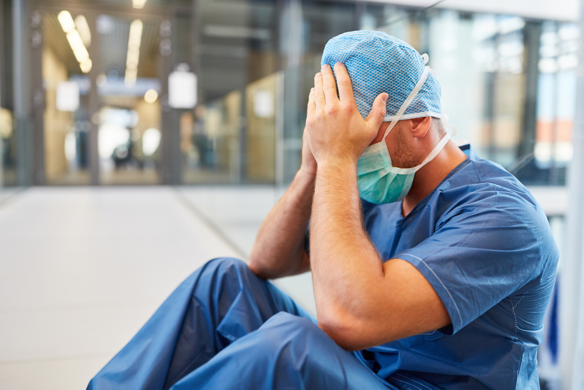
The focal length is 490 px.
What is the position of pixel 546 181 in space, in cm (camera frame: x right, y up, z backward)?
(60, 3, -115)

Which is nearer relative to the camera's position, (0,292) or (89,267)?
(0,292)

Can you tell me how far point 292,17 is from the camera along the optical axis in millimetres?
2896

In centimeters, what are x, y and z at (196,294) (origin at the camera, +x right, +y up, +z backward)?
(-24, -25, -120)

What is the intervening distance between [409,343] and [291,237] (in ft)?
1.50

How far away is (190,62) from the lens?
364 inches

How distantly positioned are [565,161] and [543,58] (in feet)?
0.87

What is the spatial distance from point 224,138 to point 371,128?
367 centimetres

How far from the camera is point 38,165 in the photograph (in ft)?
27.8

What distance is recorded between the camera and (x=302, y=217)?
1.32m

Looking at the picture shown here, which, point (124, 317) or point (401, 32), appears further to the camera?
point (124, 317)

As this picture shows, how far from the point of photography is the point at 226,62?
4.39m

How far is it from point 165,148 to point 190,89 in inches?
59.9

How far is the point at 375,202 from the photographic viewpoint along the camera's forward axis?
1.16m

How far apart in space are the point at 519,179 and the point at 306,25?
1.72m

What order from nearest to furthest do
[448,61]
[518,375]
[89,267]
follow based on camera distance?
[518,375]
[448,61]
[89,267]

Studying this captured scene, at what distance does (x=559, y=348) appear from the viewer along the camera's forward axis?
3.65ft

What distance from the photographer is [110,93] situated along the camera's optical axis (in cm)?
923

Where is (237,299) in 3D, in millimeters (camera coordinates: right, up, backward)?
(-132, -255, -1188)

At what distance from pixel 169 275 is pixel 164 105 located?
6.98 meters

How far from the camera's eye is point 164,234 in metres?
4.29

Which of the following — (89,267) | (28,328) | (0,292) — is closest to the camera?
(28,328)

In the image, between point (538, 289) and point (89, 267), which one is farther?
point (89, 267)
